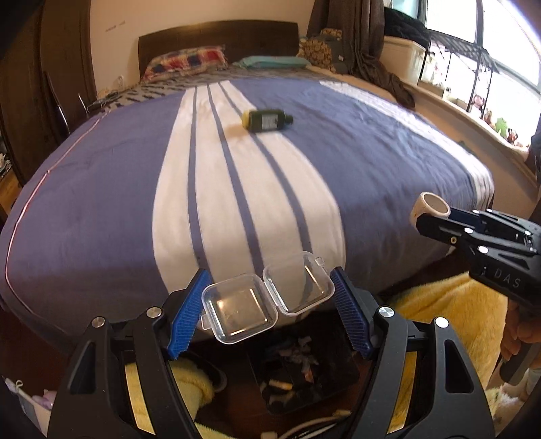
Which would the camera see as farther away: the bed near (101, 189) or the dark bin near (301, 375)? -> the dark bin
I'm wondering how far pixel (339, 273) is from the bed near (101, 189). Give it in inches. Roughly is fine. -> 13 in
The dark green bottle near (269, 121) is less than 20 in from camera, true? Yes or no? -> yes
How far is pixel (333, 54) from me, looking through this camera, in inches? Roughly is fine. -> 49 in
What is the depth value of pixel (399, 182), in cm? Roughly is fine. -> 26 cm
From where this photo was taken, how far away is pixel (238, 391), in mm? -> 420 mm
